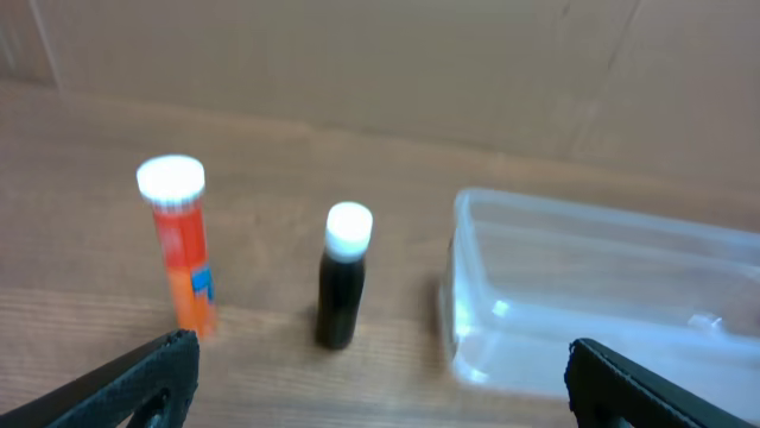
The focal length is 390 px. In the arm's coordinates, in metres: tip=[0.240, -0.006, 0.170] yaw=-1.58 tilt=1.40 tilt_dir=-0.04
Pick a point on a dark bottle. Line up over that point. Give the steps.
Dark bottle: pixel (349, 218)
Spot straight below the gripper: below the picture
Offset right in the picture ~ -0.007 m
Offset up in the picture ~ 0.144 m
Picture right, in the arm's axes = (cos(yaw), sin(yaw)) = (cos(-1.58), sin(-1.58)) = (-0.009, -1.000)
Picture up, in the arm's axes = (-sin(yaw), cos(yaw)) = (1.000, -0.009)
Move = offset right * picture right + offset up * picture up = -0.007 * (-0.009, -1.000) + 0.144 * (1.000, -0.009) = (0.144, 0.006) m
New position = tip + move = (0.240, -0.006) + (0.144, 0.006) = (0.384, 0.000) m
Length of the move = sqrt(0.144**2 + 0.006**2) = 0.144 m
Lined up already (within 0.02 m)? 0.144 >= 0.02, so no
